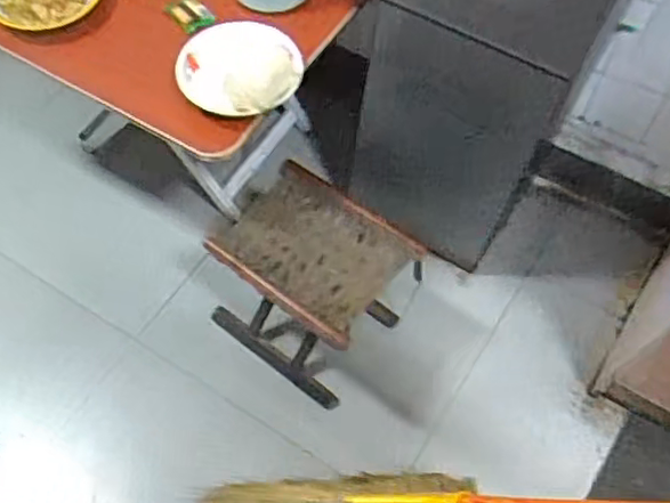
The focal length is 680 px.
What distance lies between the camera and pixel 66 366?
50.63 inches

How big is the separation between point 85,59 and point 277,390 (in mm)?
676

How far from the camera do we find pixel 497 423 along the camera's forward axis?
4.363ft

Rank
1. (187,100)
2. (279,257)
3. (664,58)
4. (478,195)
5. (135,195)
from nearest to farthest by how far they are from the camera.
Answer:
(187,100)
(279,257)
(664,58)
(135,195)
(478,195)

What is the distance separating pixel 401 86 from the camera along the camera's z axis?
1.433 m

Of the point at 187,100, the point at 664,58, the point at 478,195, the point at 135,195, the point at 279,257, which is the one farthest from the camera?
the point at 478,195

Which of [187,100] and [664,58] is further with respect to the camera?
[664,58]

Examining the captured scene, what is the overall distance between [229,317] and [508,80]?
71.6 centimetres

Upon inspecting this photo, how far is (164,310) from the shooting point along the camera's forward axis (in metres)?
1.369

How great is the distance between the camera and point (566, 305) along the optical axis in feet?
4.752

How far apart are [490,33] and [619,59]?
0.764ft

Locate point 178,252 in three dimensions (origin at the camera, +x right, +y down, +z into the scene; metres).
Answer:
(-0.336, 0.006, 1.419)

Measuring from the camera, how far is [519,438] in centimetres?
131.9

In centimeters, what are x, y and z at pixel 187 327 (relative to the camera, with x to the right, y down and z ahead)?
(-30.4, 15.9, 135.0)

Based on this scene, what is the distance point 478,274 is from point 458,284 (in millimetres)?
55

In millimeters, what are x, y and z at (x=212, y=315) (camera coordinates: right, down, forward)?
(-254, 134, 1364)

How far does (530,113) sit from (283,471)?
0.876 metres

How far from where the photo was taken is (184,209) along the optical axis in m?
1.464

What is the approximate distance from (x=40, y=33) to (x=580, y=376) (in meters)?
1.154

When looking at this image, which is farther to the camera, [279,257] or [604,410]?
[604,410]

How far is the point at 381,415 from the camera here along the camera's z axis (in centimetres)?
130.1

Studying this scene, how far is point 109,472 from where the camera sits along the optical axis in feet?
3.937
